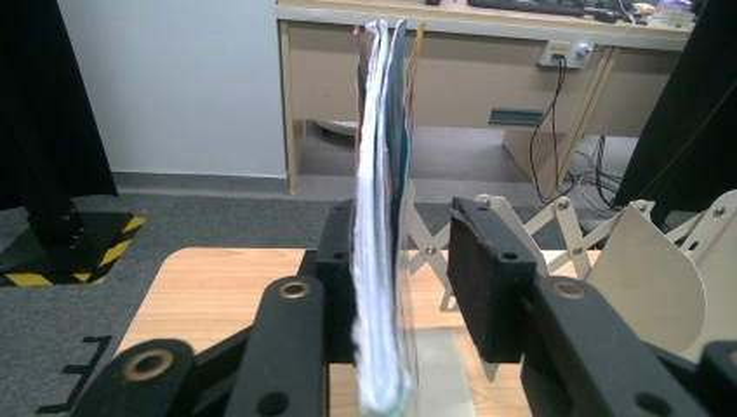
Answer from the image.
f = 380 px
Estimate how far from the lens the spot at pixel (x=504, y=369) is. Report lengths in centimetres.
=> Around 34.2 centimetres
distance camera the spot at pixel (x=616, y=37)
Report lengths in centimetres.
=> Around 134.2 centimetres
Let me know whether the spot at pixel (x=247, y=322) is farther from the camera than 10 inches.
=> Yes
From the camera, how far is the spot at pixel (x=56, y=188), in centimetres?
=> Around 116.4 centimetres
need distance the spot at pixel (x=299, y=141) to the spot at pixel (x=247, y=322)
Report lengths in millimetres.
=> Around 1433 millimetres
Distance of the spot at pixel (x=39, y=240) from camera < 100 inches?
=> Yes
